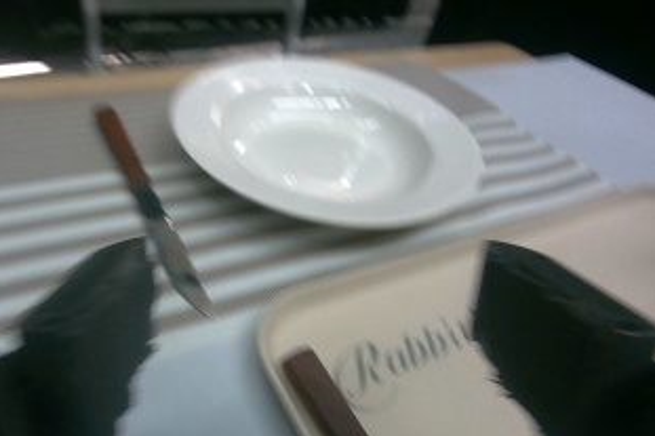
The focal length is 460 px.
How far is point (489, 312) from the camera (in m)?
0.090
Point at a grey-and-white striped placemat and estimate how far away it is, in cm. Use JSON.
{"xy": [53, 203], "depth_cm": 27.5}
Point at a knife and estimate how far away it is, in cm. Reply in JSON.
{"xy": [159, 224], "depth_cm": 27.0}
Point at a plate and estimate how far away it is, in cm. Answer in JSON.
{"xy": [306, 131], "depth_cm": 35.8}
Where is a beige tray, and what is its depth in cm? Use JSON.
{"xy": [378, 319], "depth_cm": 24.1}
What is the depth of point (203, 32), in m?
2.112
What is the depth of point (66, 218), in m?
0.268
